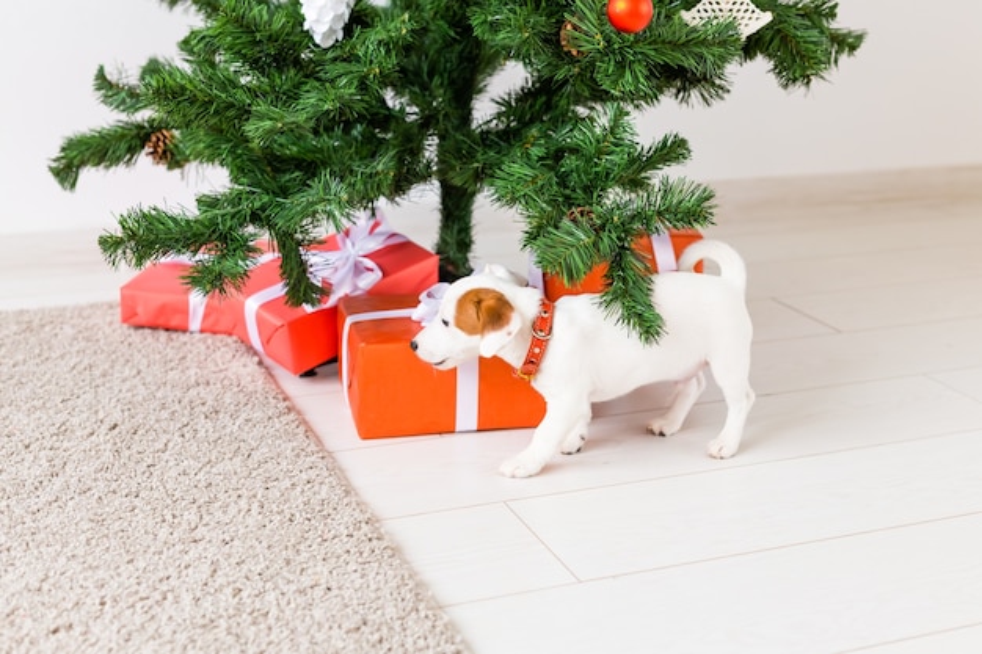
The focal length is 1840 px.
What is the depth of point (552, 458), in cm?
210.4
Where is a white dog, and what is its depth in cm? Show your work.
Location: (606, 347)
Endpoints: (414, 350), (747, 347)
Span in the image = √((747 − 414)² + (350 − 347)²) = 333 px
Real span ≈ 37.0 cm
Depth = focal length × real span ÷ span in the image = 1840 × 37.0 ÷ 333 = 204.4 cm
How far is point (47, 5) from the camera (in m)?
2.71
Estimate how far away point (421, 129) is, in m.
2.22
